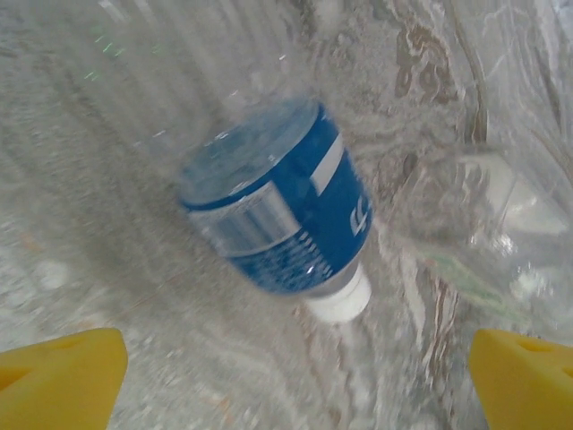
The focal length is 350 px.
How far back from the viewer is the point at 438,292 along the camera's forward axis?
215 millimetres

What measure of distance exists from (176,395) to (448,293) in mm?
165

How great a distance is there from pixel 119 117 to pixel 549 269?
0.260 m

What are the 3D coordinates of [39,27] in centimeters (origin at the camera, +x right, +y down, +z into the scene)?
(-9.1, -6.8, 12.6)

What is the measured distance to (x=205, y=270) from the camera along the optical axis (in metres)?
0.154

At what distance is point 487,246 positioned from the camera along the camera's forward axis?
6.00 inches

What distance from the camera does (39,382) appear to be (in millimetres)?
65

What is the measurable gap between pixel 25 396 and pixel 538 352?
0.101 m

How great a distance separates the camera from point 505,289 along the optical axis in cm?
16.8

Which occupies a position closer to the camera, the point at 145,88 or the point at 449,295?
the point at 145,88

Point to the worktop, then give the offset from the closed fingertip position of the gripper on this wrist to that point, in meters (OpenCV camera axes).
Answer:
[81,269], offset (-0.082, -0.014, 0.040)

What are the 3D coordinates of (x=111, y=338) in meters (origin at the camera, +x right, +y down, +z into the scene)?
(-0.045, 0.031, 0.088)

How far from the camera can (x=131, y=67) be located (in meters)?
0.139

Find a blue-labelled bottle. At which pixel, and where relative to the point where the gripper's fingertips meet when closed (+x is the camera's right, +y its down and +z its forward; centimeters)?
(277,215), offset (-0.5, -3.5, 0.7)

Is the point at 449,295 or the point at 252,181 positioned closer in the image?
the point at 252,181

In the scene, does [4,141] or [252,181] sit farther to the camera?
[4,141]

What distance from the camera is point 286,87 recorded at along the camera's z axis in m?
0.168

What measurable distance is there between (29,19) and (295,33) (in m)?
0.107

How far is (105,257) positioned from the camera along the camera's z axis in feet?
0.448
